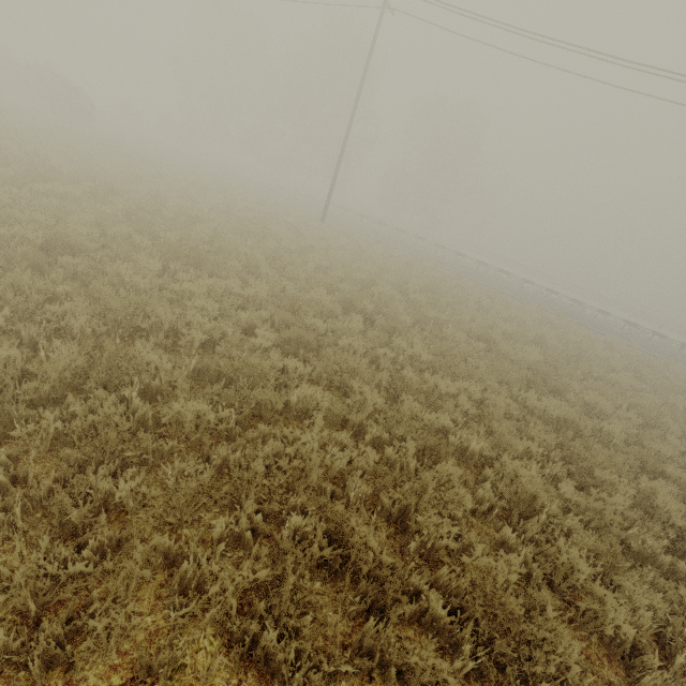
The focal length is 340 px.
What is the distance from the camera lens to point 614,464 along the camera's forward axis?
6.32 meters

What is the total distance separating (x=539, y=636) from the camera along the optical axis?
2.87 m

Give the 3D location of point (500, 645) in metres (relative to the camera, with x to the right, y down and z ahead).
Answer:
(1.38, 2.66, 3.01)

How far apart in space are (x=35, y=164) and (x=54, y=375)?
12.3 meters

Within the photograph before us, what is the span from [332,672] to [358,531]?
3.50 ft

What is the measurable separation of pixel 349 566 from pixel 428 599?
0.85 meters

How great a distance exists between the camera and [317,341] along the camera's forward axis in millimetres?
7391

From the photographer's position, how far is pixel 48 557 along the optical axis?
2.51 m

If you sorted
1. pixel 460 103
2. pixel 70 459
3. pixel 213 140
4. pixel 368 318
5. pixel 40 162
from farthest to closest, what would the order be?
pixel 213 140 → pixel 460 103 → pixel 40 162 → pixel 368 318 → pixel 70 459

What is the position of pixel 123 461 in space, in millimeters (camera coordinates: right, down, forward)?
(-2162, 1168, 3383)

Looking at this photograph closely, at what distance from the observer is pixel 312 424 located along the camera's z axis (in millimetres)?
5191

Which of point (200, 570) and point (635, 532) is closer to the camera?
point (200, 570)

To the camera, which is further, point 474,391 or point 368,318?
point 368,318

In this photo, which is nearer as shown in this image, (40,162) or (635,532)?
(635,532)

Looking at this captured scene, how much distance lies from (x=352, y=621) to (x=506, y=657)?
1337 mm

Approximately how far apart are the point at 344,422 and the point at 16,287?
525cm

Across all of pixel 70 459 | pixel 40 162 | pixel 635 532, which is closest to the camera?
pixel 70 459

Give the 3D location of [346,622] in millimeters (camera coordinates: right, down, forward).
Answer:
(33, 2444, 3002)

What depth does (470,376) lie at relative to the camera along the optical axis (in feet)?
23.9

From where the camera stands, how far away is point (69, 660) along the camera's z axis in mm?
2250

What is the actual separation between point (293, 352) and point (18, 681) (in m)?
4.89
